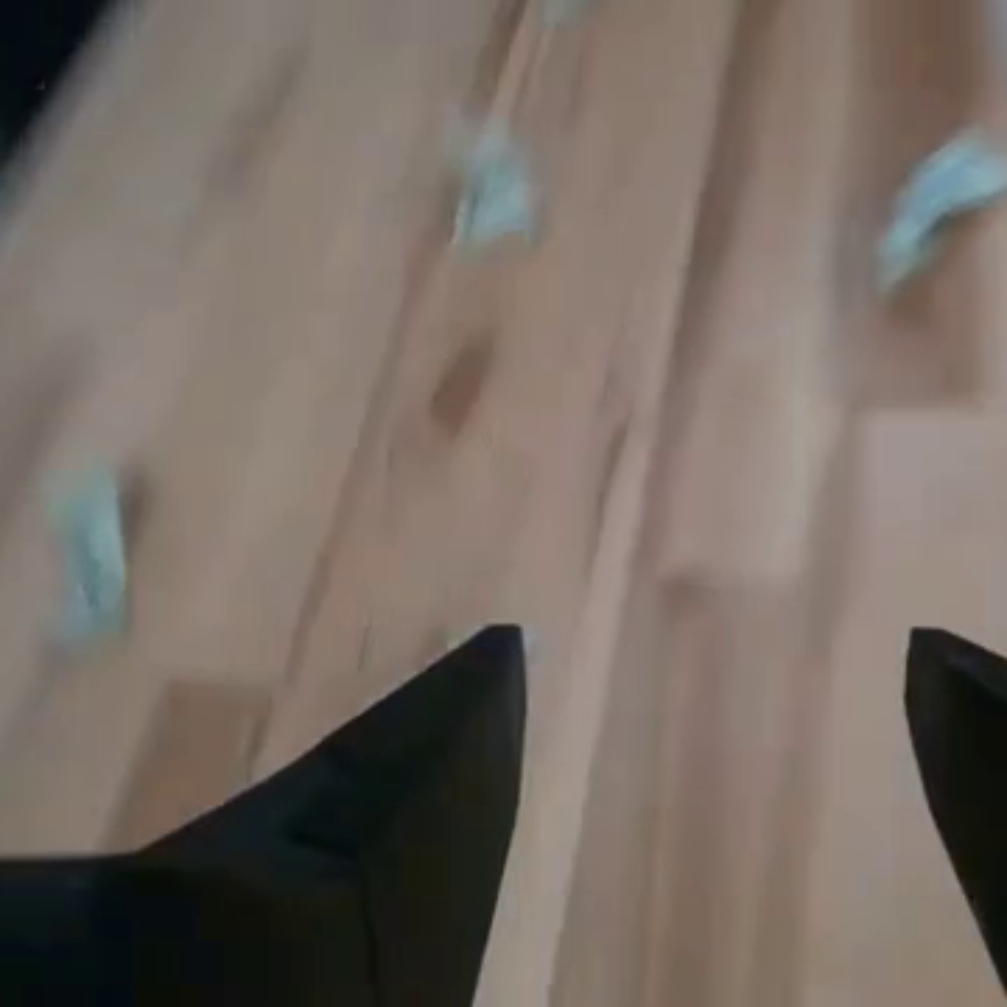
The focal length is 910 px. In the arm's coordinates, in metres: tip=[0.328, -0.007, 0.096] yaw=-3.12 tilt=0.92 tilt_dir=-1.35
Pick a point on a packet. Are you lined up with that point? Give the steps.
Packet: pixel (938, 186)
Where the gripper would land if it went straight down: (815, 836)
Offset right in the picture ≈ 0.054 m
Offset up in the picture ≈ 0.184 m
Picture right, in the arm's axes = (cos(yaw), sin(yaw)) = (cos(-3.12), sin(-3.12)) = (-1.000, -0.022)
Picture up, in the arm's axes = (-sin(yaw), cos(yaw)) = (0.022, -1.000)
Move = offset right × picture right + offset up × picture up = 0.054 × (-1.000, -0.022) + 0.184 × (0.022, -1.000) = (-0.050, -0.185) m
Goal = tip + move = (0.328, -0.007) + (-0.050, -0.185) = (0.278, -0.192) m
Length of the move = √((-0.050)² + (-0.185)²) = 0.192 m
Lined up (within 0.02 m)? 0.192 ≥ 0.02, so no
